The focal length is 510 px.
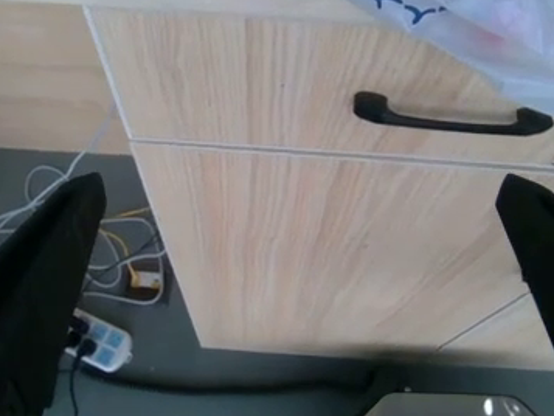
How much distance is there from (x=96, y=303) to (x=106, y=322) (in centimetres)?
4.4

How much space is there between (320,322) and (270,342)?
16.3 cm

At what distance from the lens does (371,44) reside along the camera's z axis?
30.1cm

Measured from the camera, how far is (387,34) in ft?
0.97

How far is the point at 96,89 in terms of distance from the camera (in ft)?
3.28

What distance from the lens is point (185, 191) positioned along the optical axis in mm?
462

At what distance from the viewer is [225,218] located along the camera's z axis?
0.50m

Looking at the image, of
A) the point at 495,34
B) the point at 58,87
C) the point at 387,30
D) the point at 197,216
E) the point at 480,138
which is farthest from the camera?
the point at 58,87

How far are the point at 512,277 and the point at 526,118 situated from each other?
12.52 inches

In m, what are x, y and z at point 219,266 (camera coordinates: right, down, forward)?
(-0.069, 0.069, 0.614)

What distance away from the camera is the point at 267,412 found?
100.3 centimetres

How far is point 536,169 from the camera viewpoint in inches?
16.07

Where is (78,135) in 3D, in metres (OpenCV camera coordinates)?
(-0.437, -0.158, 1.129)

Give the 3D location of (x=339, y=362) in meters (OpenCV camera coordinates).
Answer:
(0.124, 0.314, 1.055)

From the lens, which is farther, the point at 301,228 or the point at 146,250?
the point at 146,250

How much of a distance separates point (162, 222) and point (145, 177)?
8.4 centimetres

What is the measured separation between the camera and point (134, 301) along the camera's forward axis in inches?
41.75

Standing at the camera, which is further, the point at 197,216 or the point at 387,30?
the point at 197,216

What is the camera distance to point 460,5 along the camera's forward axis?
22.7 cm

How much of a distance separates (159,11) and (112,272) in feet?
2.87

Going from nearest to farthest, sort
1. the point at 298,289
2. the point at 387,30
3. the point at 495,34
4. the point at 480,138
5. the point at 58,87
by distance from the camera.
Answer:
1. the point at 495,34
2. the point at 387,30
3. the point at 480,138
4. the point at 298,289
5. the point at 58,87

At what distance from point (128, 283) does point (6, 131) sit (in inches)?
17.19

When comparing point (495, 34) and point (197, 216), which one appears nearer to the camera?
point (495, 34)
